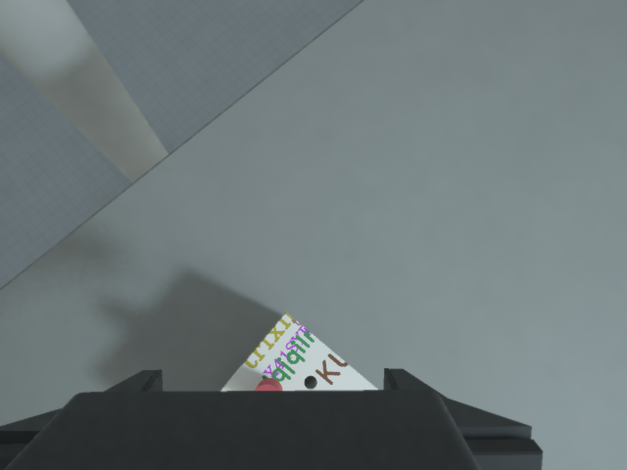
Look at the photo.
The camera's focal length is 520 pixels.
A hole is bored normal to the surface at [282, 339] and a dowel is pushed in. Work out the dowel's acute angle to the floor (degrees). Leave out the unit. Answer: 90
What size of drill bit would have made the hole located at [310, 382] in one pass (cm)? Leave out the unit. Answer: 0.6
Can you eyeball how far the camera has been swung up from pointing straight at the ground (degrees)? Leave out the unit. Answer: 11
